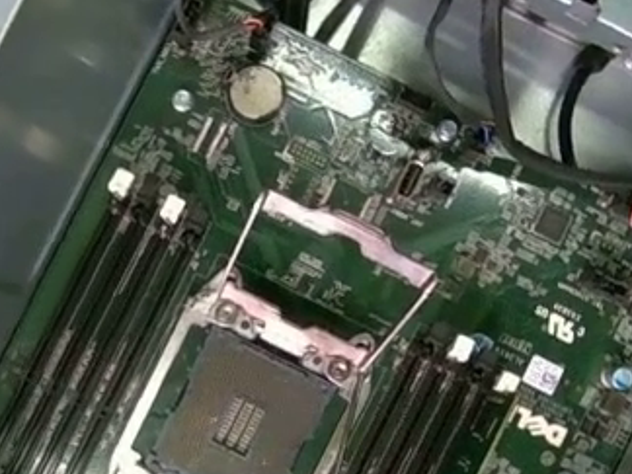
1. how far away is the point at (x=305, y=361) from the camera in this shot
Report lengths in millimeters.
284
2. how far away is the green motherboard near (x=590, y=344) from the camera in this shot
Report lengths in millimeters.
302
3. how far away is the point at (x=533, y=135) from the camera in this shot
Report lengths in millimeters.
325
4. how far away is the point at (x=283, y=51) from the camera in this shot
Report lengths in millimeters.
302
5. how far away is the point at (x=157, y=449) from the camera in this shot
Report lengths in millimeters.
274
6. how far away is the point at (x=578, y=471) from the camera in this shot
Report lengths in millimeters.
296
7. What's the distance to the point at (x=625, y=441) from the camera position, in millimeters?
299
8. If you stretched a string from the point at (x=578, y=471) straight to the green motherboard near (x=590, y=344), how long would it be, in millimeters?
48
